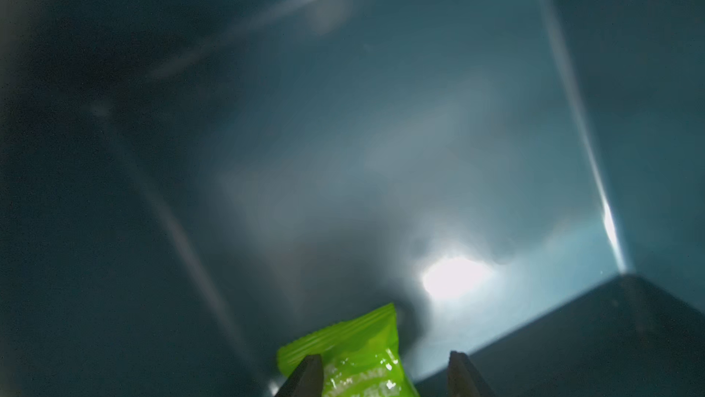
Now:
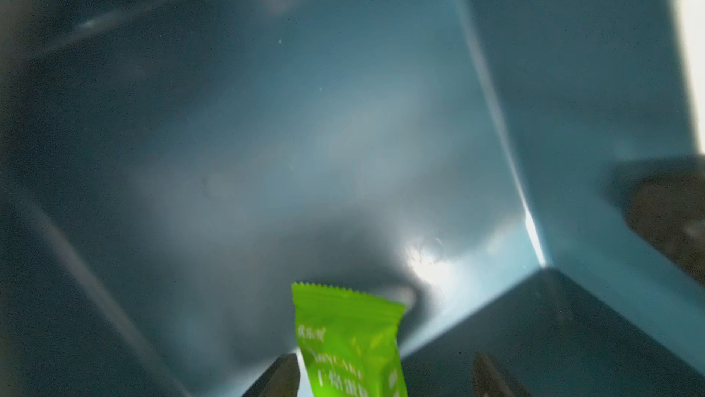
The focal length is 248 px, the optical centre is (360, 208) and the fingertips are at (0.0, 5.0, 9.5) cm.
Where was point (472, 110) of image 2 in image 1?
[551, 109]
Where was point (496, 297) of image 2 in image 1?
[559, 306]
